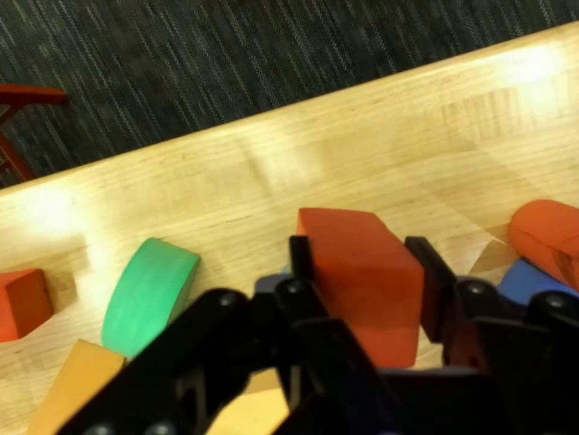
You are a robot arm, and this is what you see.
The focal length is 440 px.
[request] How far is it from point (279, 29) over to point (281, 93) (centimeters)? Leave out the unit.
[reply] 15.9
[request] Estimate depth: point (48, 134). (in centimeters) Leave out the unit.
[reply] 123.3
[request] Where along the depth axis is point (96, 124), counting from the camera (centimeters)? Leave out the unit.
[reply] 121.7
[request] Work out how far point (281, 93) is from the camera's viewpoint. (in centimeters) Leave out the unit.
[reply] 117.2
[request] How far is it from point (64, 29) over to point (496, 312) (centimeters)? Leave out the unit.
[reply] 135.5
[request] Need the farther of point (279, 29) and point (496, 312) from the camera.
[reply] point (279, 29)
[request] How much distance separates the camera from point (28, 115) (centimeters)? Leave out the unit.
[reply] 122.7
